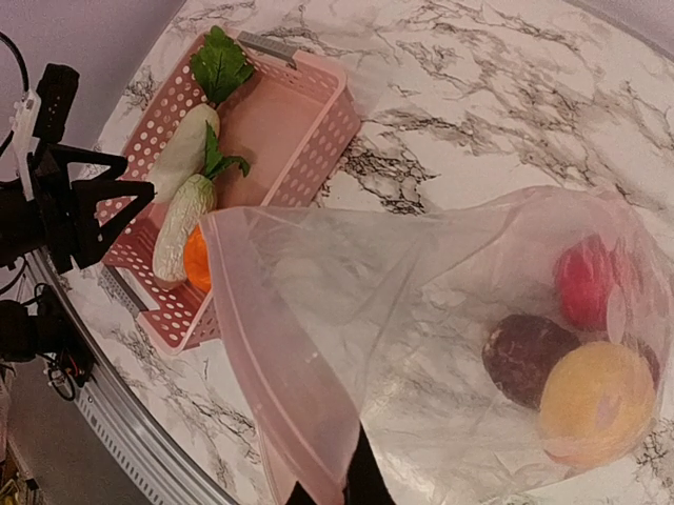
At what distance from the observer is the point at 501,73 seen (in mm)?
307

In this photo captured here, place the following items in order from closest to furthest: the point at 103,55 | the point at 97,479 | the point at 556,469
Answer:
the point at 556,469, the point at 97,479, the point at 103,55

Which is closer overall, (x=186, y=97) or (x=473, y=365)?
(x=473, y=365)

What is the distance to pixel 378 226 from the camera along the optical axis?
330 millimetres

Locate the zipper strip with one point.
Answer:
(251, 336)

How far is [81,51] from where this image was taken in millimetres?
447

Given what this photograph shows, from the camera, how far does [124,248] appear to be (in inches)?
15.69

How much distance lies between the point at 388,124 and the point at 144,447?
0.508 meters

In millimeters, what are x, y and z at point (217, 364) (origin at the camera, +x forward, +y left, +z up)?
(376, 122, -128)

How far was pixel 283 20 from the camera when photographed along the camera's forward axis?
40.6cm

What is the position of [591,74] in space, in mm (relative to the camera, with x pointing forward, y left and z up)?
(273, -269, 179)

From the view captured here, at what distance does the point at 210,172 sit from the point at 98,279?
0.898 ft

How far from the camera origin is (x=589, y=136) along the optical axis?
27.2 cm

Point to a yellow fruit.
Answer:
(596,402)

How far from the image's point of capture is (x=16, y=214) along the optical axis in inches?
7.59

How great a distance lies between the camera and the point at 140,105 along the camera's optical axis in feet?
1.578

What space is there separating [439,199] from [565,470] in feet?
0.927

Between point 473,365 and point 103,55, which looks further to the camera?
point 103,55

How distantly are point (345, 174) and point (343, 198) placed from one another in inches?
0.97
